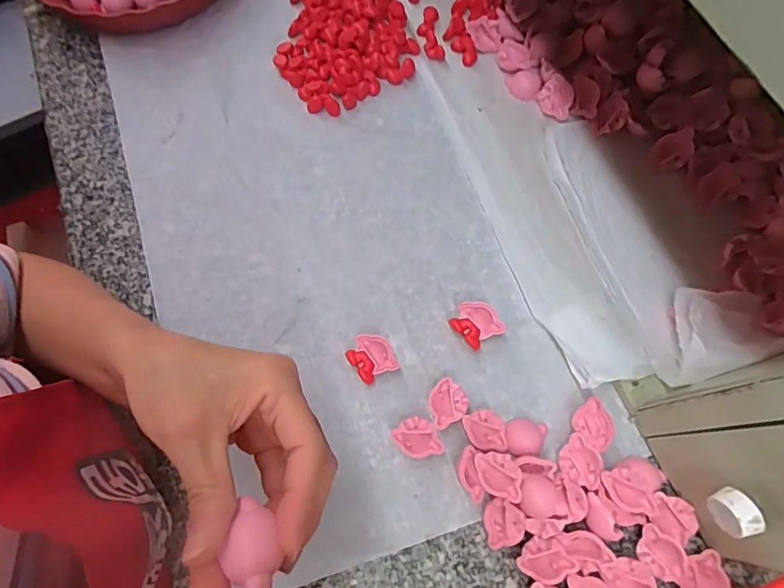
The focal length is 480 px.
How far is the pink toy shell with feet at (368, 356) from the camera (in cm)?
38.6
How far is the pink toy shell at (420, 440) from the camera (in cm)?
36.5
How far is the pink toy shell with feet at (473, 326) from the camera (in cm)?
39.3
